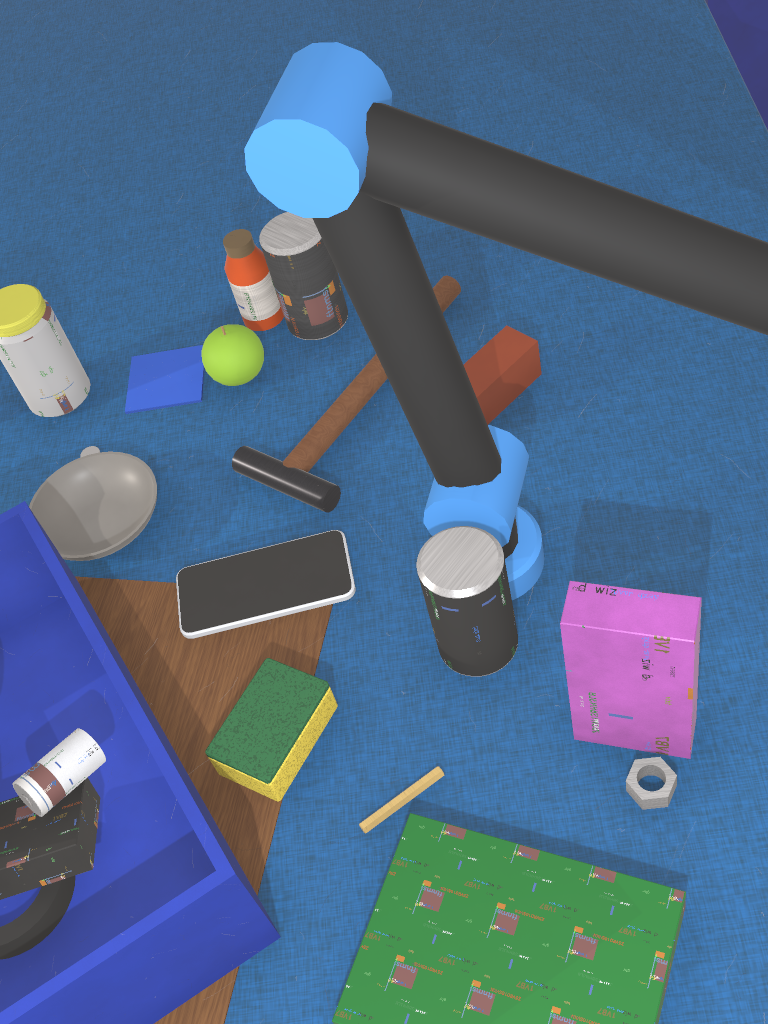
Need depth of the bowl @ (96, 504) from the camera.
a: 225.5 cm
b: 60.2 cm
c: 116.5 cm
c: 116.5 cm
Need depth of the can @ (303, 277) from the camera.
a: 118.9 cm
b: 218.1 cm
a: 118.9 cm
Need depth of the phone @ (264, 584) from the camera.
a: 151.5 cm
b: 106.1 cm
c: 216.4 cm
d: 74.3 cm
b: 106.1 cm
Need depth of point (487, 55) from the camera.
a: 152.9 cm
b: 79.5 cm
a: 152.9 cm
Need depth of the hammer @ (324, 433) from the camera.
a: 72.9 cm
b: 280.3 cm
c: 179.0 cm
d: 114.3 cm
d: 114.3 cm
